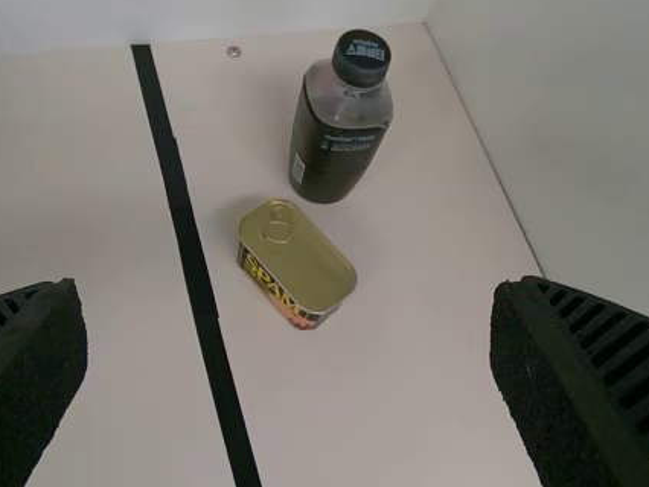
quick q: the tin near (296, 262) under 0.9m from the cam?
yes

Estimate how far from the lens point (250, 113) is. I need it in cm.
Somewhere near 58.0cm.

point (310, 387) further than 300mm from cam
yes

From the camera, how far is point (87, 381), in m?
Looks like 0.439m.

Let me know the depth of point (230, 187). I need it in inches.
21.2in or so.

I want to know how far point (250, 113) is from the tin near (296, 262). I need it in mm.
About 188mm apart.

